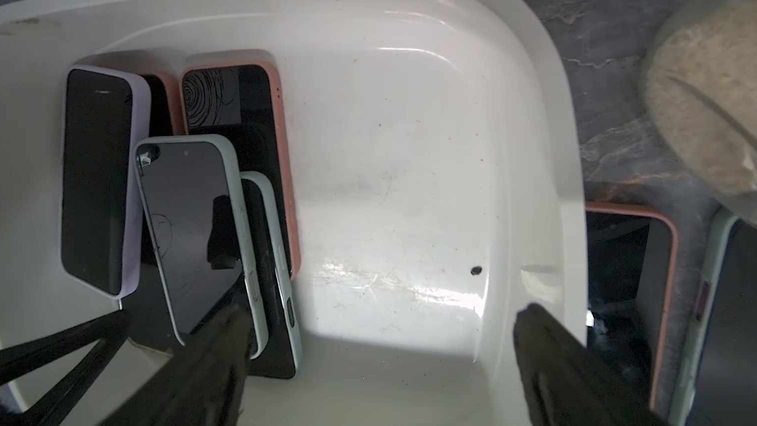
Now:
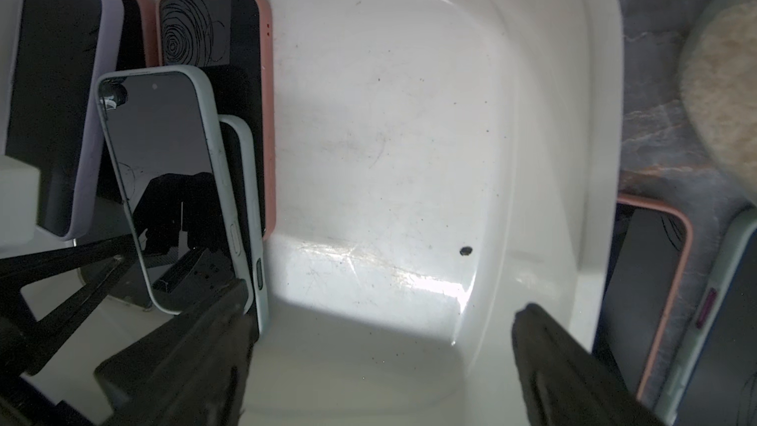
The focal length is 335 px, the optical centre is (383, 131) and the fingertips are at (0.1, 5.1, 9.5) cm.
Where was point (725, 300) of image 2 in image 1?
[717, 292]
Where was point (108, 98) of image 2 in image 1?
[143, 155]
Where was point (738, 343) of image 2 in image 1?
[756, 333]
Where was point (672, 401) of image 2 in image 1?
[685, 393]
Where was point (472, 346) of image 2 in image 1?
[492, 359]
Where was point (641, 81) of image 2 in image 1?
[612, 101]
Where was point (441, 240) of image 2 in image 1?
[453, 263]
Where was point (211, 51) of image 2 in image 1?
[228, 114]
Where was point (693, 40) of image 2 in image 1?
[648, 62]
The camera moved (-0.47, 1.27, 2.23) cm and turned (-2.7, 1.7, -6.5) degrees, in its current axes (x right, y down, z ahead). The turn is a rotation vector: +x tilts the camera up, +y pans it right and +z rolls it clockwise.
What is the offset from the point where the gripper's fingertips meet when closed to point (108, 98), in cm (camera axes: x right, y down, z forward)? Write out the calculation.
Match in image 1: (143, 155)
Lens distortion: small, but non-square pixels can throw off triangulation
Depth ≈ 20.3 cm
Right of the camera = (x - centre x) * depth / focal length = (108 - 383) * 20.3 / 335 = -16.7 cm
Down from the camera = (y - centre y) * depth / focal length = (98 - 131) * 20.3 / 335 = -2.0 cm
From the fingertips = (right, down, depth) - fingertips = (-16.7, -2.0, 20.3) - (0.1, 5.1, 9.5) = (-16.8, -7.1, 10.8) cm
Between the fingers? no
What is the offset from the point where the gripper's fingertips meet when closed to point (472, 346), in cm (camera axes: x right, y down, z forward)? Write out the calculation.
Match in image 1: (492, 359)
Lens distortion: small, but non-square pixels can throw off triangulation
Depth ≈ 19.9 cm
Right of the camera ≈ 5.3 cm
Down from the camera ≈ 11.9 cm
From the fingertips = (right, down, depth) - fingertips = (5.3, 11.9, 19.9) - (0.1, 5.1, 9.5) = (5.2, 6.8, 10.4) cm
Between the fingers? no
